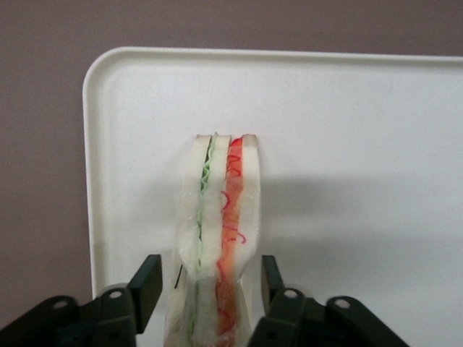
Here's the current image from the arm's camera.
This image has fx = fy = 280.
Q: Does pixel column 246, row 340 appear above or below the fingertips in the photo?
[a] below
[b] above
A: a
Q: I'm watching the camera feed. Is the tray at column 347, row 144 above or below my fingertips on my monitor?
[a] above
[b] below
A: a
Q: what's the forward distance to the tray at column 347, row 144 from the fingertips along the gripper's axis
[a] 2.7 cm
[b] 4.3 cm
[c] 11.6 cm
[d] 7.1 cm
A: d
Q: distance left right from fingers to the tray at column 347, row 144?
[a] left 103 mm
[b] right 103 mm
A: b
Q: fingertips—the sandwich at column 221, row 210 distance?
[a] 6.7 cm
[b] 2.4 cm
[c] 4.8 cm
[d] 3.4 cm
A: d
